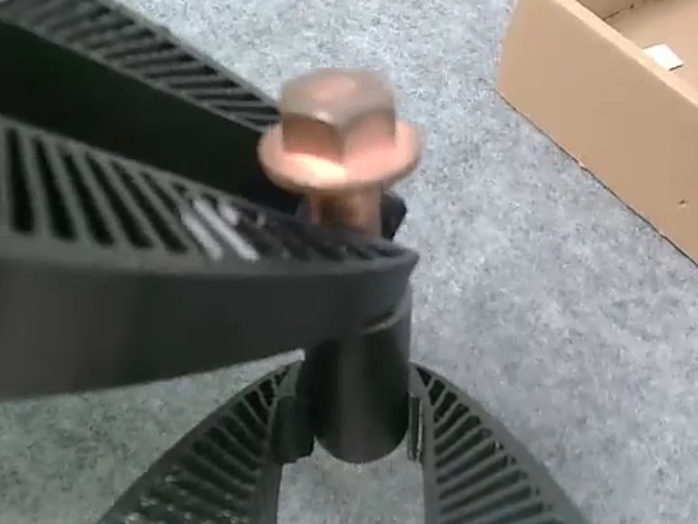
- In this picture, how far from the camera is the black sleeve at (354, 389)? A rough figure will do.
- Approx. 12 centimetres.
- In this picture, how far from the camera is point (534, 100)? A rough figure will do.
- Approx. 32 centimetres.
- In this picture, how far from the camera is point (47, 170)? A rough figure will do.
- Approx. 7 centimetres.
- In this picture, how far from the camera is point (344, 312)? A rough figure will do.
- Approx. 9 centimetres.
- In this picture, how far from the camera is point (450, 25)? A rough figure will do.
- Approx. 36 centimetres.
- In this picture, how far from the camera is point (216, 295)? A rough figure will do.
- Approx. 7 centimetres.
